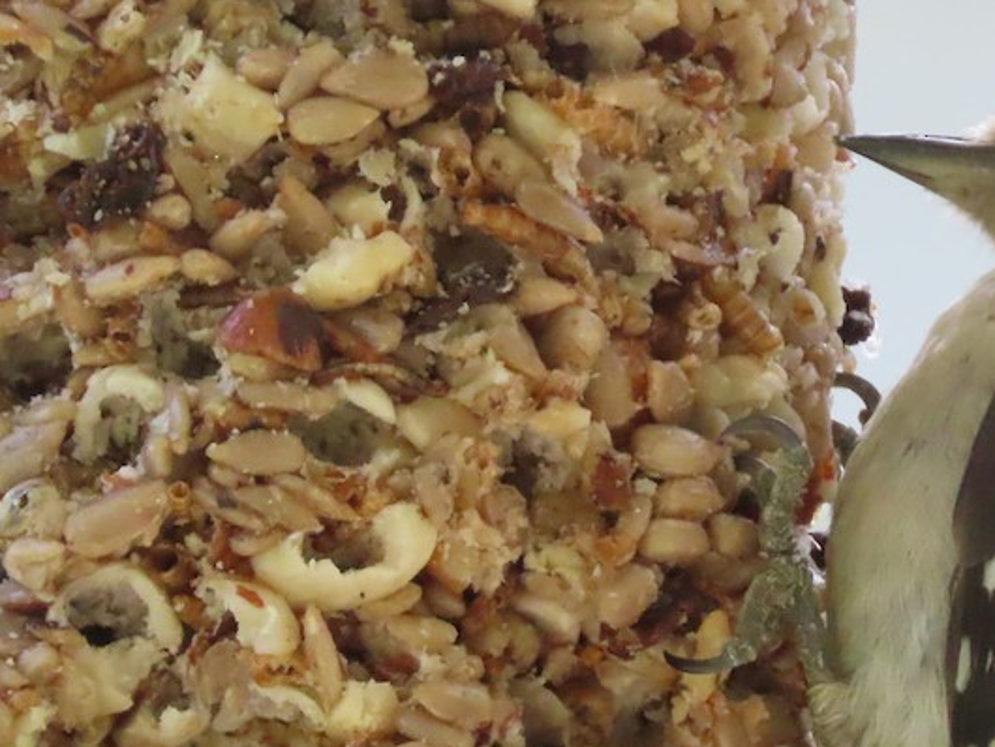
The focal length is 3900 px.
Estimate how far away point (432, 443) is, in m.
0.366
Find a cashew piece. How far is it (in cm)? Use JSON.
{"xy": [361, 582], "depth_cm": 36.1}
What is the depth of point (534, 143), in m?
0.374
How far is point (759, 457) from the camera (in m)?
0.403
